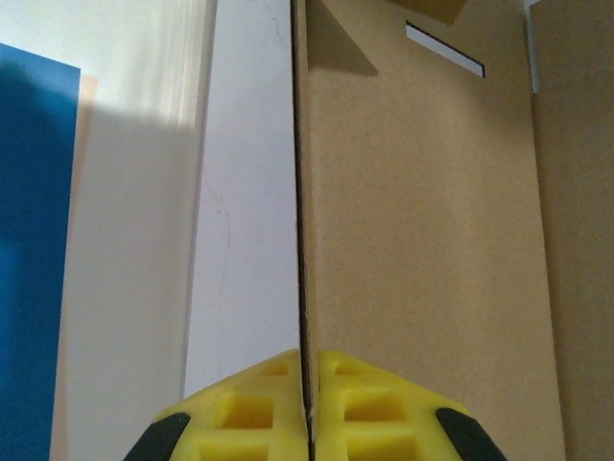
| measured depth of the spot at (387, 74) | 0.15 meters |
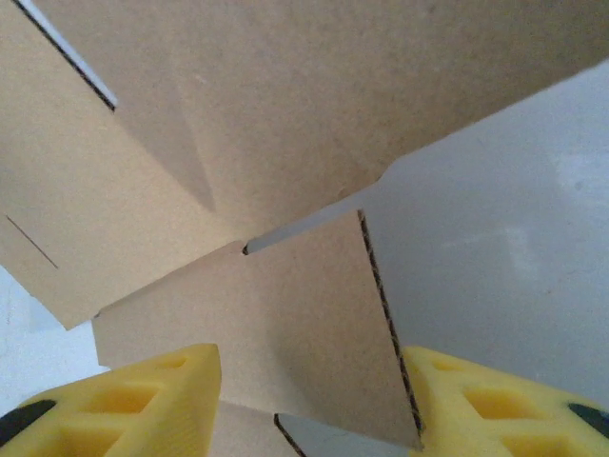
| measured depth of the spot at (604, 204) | 0.15 meters |
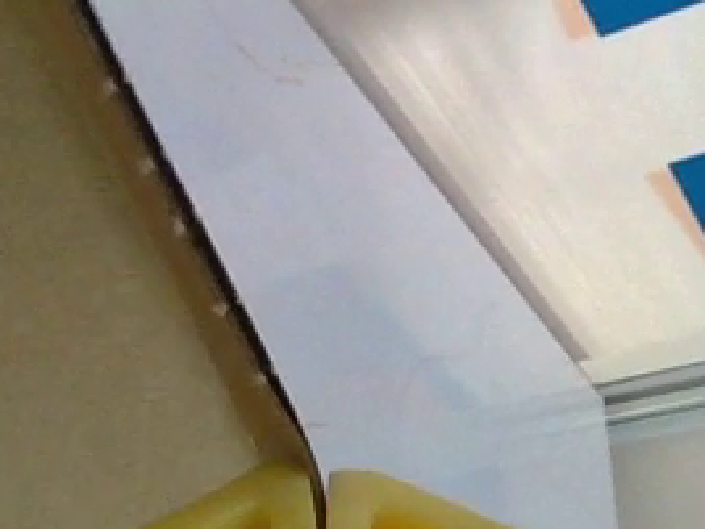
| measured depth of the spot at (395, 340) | 0.55 meters |
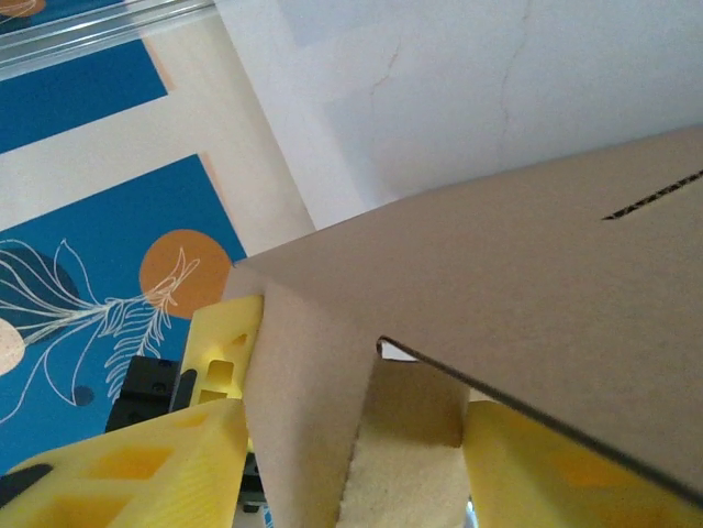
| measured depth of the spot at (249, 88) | 0.78 meters |
